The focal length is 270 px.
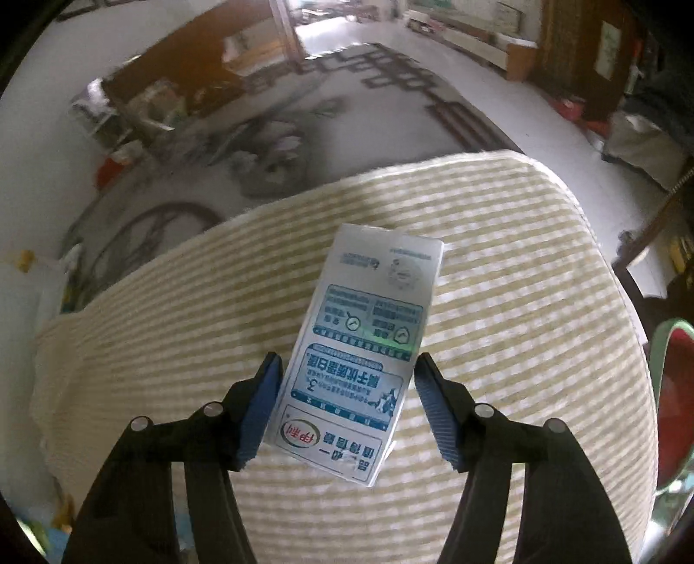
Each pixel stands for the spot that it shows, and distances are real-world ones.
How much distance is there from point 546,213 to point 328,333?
16.4 centimetres

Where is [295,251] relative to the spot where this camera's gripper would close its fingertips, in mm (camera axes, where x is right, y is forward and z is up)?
(-35, 39, 63)

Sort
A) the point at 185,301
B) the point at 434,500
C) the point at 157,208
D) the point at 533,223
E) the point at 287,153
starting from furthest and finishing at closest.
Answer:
the point at 157,208 > the point at 287,153 > the point at 185,301 > the point at 533,223 > the point at 434,500

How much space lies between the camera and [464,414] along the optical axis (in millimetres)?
71

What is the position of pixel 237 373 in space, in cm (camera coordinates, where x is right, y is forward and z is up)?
(-6.7, 14.8, -5.0)

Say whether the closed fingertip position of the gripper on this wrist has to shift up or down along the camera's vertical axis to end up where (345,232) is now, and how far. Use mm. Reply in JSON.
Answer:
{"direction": "up", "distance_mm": 64}

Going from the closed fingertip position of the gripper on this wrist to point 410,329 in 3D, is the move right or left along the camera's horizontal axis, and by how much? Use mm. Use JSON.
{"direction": "right", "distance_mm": 23}

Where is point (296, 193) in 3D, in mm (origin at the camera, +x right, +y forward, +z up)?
(-39, 191, 75)

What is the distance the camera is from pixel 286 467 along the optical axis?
122 mm

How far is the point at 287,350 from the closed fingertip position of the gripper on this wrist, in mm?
39

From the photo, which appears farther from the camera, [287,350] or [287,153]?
[287,153]

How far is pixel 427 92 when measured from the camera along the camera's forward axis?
216mm

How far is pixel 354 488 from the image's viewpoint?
111mm

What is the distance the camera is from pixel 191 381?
6.01 inches

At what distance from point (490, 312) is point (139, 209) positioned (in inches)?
15.61

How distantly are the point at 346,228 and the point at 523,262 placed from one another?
10.6 centimetres

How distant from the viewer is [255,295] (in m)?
0.164

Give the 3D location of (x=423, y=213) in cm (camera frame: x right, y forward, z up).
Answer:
(4.8, 15.8, 5.0)

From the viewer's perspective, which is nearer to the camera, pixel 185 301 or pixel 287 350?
pixel 287 350

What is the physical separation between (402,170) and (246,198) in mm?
128

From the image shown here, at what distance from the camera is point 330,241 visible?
165mm

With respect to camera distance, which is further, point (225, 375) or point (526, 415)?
point (225, 375)

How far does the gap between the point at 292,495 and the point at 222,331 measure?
0.366 ft

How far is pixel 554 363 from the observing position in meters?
0.109

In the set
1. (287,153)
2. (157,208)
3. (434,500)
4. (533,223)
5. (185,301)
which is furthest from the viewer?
(157,208)

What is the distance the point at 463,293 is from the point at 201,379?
17.1 cm

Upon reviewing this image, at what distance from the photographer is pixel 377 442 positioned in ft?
0.289
